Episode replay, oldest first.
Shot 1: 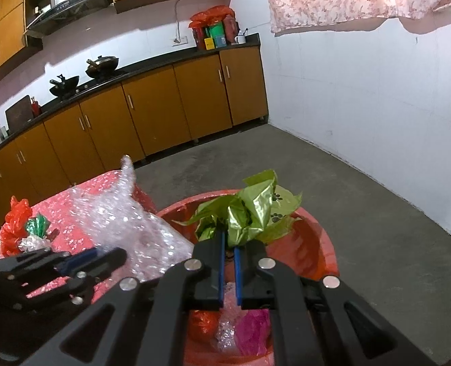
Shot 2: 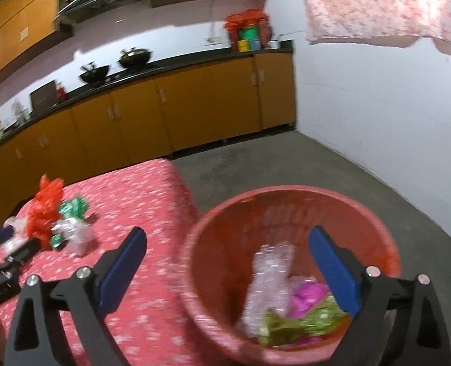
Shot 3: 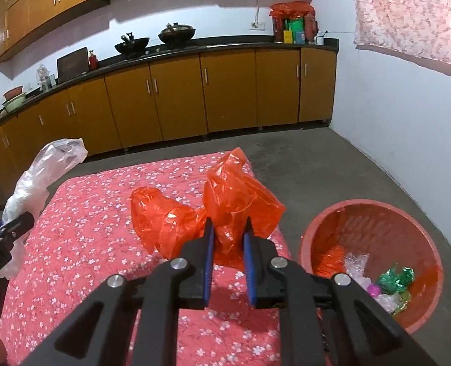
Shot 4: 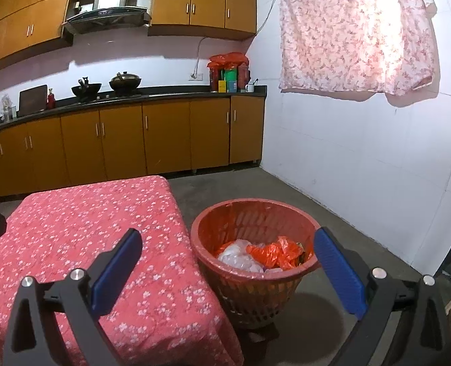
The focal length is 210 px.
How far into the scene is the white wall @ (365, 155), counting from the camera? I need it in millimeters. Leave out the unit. 1037
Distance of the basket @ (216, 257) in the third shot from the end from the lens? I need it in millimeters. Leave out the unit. 310
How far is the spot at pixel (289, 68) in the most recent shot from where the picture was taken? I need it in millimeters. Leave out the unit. 1470
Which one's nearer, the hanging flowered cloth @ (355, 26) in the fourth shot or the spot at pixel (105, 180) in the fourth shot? hanging flowered cloth @ (355, 26) in the fourth shot
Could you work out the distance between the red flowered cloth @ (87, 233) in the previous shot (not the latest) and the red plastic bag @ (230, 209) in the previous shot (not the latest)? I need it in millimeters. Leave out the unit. 370
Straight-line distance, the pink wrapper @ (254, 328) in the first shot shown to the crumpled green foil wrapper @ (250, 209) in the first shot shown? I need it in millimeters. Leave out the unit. 247
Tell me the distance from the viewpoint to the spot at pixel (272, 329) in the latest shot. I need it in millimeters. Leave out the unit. 441
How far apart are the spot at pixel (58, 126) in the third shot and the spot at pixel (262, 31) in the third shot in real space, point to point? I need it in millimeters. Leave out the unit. 2145
